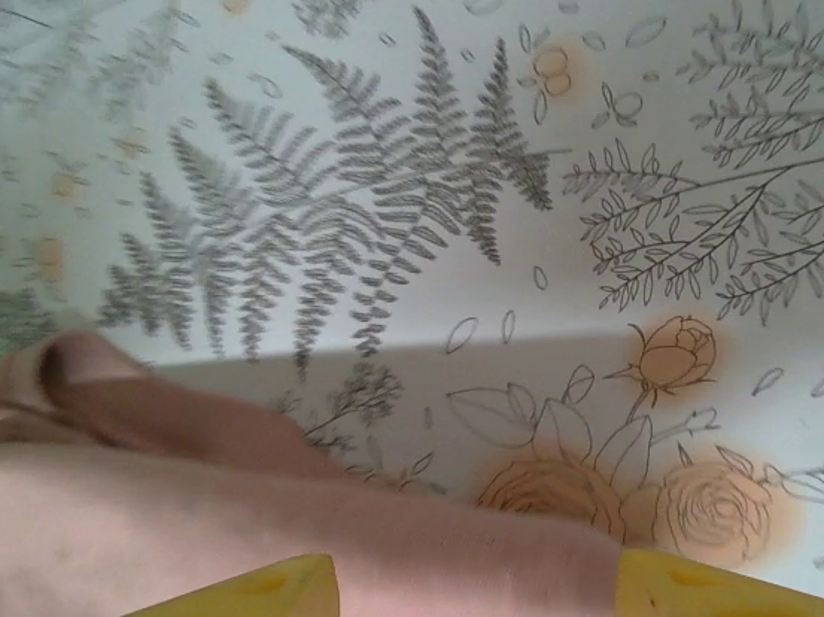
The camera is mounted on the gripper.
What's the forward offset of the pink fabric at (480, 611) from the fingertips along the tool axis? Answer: approximately 2.1 centimetres
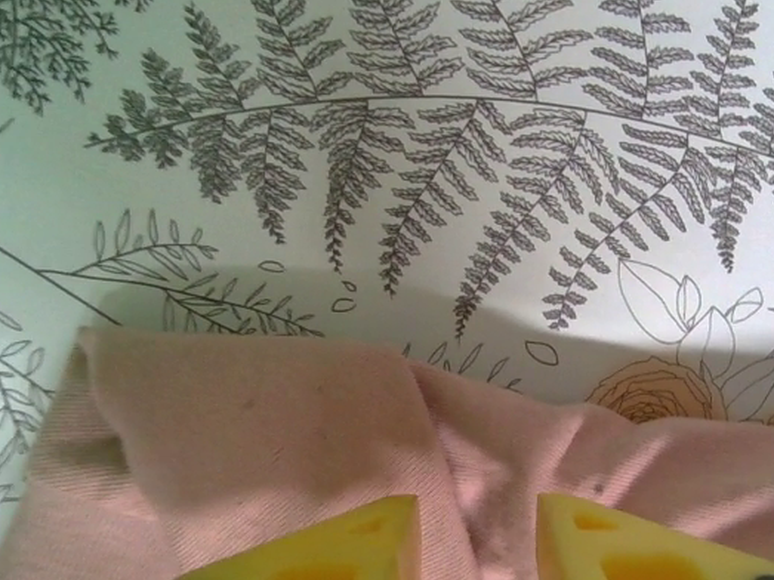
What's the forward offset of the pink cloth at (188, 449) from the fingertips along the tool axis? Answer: approximately 0.9 centimetres
